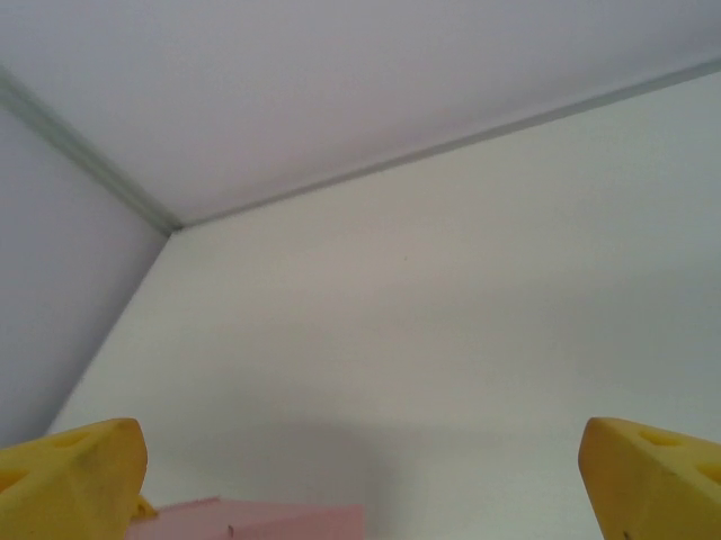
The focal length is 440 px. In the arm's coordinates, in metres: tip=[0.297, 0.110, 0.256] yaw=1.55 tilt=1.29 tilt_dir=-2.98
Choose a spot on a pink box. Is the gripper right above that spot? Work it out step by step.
Pink box: at (254, 523)
Where the gripper would land: below the picture
Gap right in the picture ≈ -0.136 m
Gap up in the picture ≈ 0.024 m
Picture right, in the arm's axes = (cos(yaw), sin(yaw)) = (cos(1.55), sin(1.55)) = (0.021, 1.000)
Picture up, in the arm's axes = (-sin(yaw), cos(yaw)) = (-1.000, 0.021)
Move = gap right × picture right + gap up × picture up = -0.136 × (0.021, 1.000) + 0.024 × (-1.000, 0.021) = (-0.027, -0.135) m
Goal = tip + move = (0.297, 0.110) + (-0.027, -0.135) = (0.270, -0.025) m
Distance to move = √((-0.027)² + (-0.135)²) = 0.138 m
Lined up (within 0.02 m)? 0.138 ≥ 0.02, so no
